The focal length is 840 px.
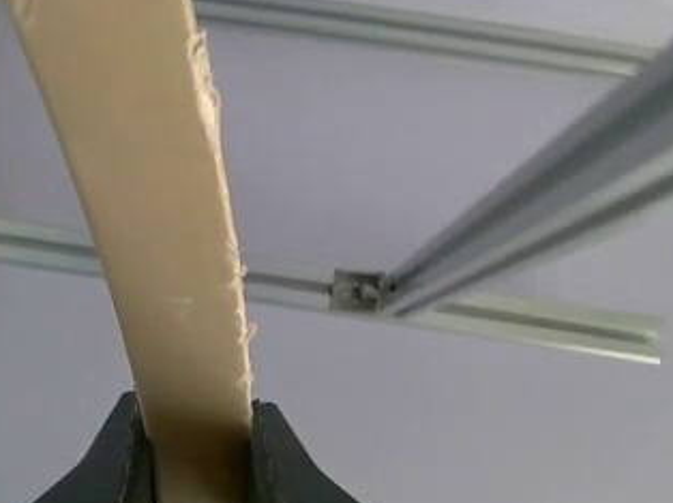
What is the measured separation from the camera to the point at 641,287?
85.9cm

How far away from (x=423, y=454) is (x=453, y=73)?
384 millimetres

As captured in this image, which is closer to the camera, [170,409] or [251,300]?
[170,409]

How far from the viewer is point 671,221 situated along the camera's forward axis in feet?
2.858

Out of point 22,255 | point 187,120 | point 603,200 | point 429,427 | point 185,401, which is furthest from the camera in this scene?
point 429,427

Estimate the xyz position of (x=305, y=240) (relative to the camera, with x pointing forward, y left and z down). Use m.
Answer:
(0.844, 0.033, -0.010)

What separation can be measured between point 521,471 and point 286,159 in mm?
383

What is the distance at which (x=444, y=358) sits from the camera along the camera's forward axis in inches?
32.63

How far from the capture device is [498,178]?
2.873 feet

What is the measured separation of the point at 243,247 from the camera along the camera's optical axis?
32.95 inches

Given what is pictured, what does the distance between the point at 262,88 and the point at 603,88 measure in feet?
1.137

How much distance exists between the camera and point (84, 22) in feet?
0.289

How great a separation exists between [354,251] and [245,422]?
2.375ft

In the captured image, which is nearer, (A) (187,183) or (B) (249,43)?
(A) (187,183)

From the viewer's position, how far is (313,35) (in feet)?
2.853

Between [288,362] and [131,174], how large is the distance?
723 mm

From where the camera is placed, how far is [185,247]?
106 millimetres

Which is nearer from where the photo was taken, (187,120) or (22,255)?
(187,120)

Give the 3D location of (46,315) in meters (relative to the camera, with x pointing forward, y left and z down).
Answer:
(0.792, 0.285, 0.063)

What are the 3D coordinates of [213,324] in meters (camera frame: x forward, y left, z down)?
(0.113, 0.017, 0.010)

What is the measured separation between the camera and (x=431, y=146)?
2.859 feet

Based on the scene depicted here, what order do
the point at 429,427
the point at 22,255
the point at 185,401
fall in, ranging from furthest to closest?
1. the point at 429,427
2. the point at 22,255
3. the point at 185,401

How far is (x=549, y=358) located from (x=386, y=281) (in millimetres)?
229
